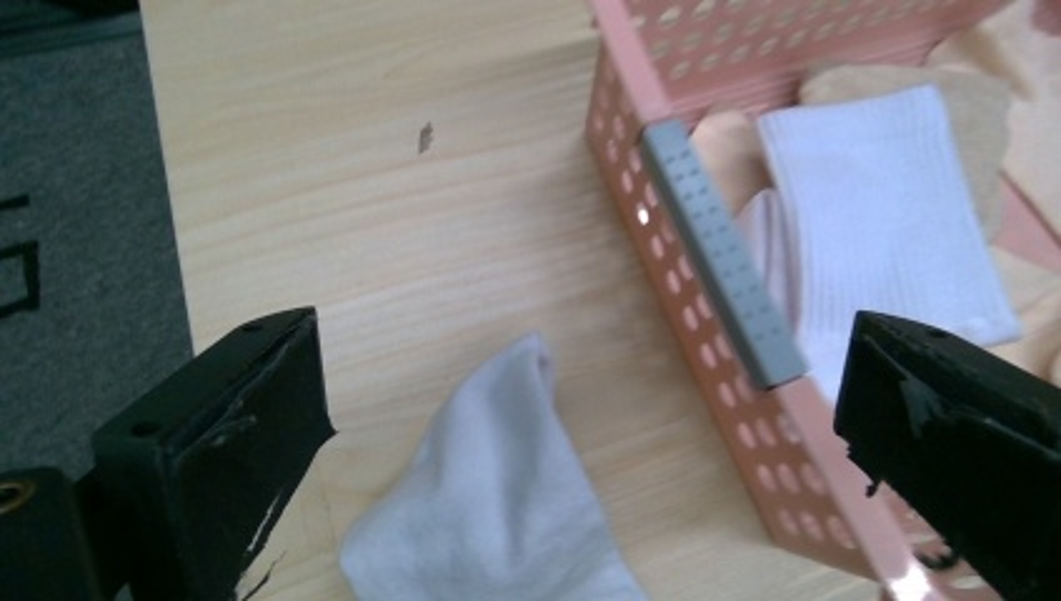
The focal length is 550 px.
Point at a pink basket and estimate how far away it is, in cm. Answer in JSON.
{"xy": [696, 56], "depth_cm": 23.1}
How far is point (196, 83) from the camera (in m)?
0.251
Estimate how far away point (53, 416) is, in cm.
83.4
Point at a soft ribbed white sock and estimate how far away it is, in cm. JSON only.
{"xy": [882, 241], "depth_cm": 19.8}
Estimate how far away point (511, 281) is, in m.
0.228
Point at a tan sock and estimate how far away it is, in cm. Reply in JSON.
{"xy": [974, 93], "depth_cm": 23.2}
